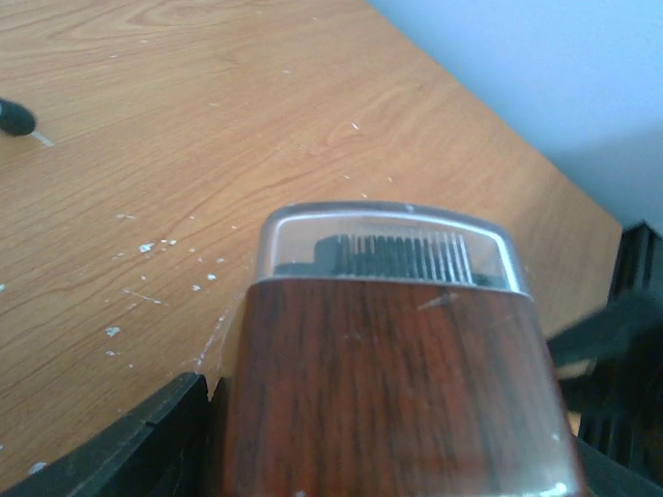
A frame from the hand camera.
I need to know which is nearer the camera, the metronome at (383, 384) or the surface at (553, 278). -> the metronome at (383, 384)
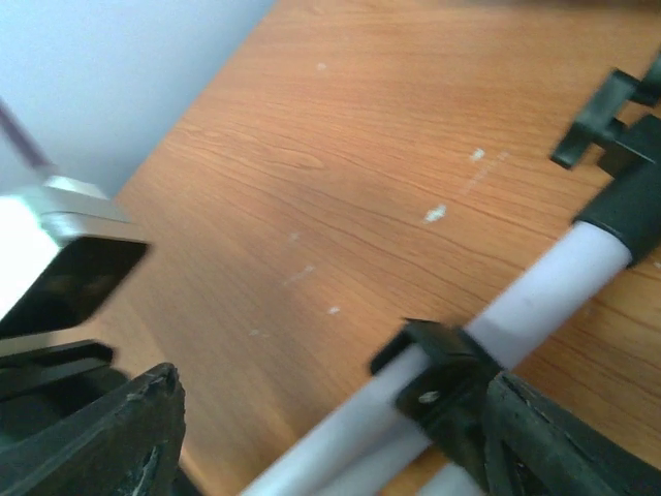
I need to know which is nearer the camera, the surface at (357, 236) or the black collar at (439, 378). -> the black collar at (439, 378)
